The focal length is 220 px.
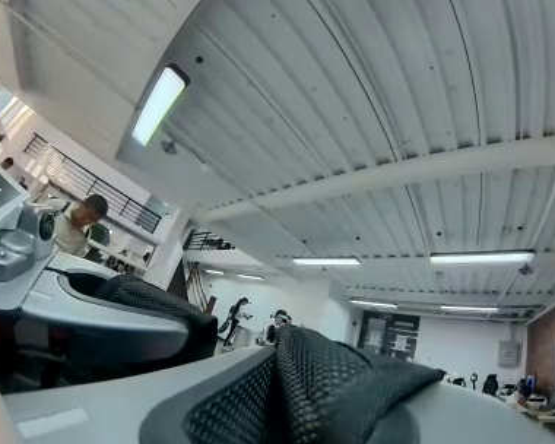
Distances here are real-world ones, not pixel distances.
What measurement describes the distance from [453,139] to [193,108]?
2.39 m

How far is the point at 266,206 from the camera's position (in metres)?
3.01

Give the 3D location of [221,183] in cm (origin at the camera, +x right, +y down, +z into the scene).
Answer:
(-82.5, -57.4, 319.4)

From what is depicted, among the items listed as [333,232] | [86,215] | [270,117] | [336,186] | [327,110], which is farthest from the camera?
[333,232]

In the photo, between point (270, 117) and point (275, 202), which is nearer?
point (270, 117)

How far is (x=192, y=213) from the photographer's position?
13.023 feet

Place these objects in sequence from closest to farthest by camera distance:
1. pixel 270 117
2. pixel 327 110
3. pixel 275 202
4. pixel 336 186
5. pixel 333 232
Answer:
1. pixel 327 110
2. pixel 270 117
3. pixel 336 186
4. pixel 275 202
5. pixel 333 232

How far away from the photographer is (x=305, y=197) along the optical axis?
253.9 cm

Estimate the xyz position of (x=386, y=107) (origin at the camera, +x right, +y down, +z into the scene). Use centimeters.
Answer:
(81.2, -88.0, 148.2)

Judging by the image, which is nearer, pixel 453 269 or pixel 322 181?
pixel 322 181

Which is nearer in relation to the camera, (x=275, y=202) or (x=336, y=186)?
(x=336, y=186)

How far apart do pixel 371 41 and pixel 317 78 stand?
1.522ft

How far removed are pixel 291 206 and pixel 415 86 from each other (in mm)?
2138

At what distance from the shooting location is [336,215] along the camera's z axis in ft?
9.73

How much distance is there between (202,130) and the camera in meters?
2.35

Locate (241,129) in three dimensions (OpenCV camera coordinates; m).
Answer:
(-0.365, -0.947, 2.171)

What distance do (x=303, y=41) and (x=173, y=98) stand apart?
103.4 centimetres

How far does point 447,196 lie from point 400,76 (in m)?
1.38

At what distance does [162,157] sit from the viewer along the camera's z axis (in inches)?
118.42

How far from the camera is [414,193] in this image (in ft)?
6.92

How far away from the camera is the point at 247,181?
297.3 centimetres

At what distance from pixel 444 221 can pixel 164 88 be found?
3.15m

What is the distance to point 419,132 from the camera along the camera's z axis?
153.2cm
